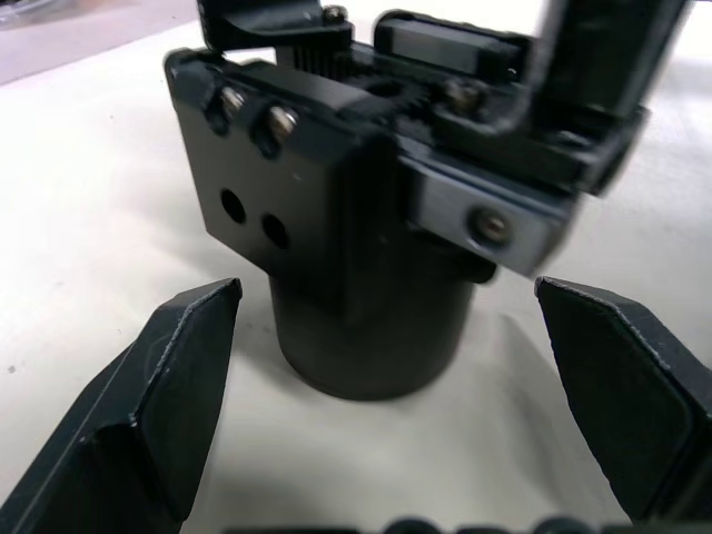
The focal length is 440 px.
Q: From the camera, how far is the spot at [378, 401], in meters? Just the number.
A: 0.100
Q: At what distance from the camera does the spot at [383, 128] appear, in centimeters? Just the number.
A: 6.2
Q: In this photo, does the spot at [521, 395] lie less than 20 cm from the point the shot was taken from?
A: yep
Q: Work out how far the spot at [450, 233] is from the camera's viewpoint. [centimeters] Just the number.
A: 6.6
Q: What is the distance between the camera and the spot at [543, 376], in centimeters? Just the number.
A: 10.3
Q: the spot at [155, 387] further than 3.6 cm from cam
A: yep
